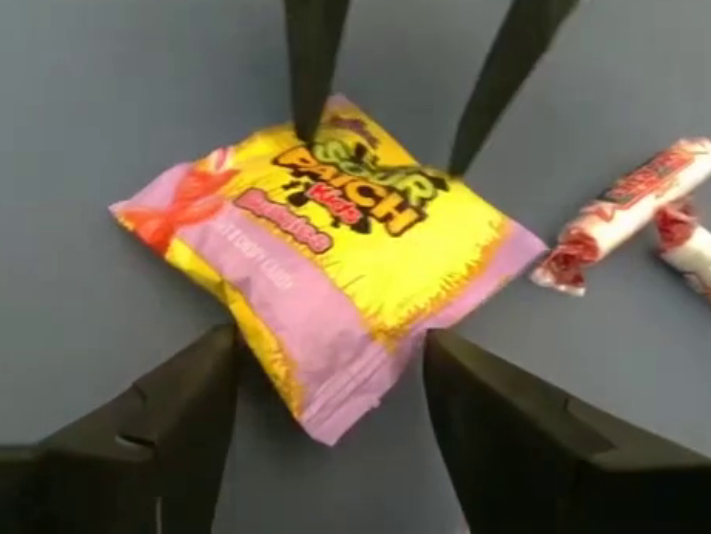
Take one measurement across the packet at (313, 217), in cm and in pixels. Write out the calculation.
Actual size ≈ 6.5 cm
Opposite edges: (243, 141), (423, 336)
Size in pixels = √((423 − 243)² + (336 − 141)²) = 265 px
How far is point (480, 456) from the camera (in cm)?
8.1
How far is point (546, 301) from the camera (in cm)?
12.5
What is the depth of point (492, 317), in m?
0.12
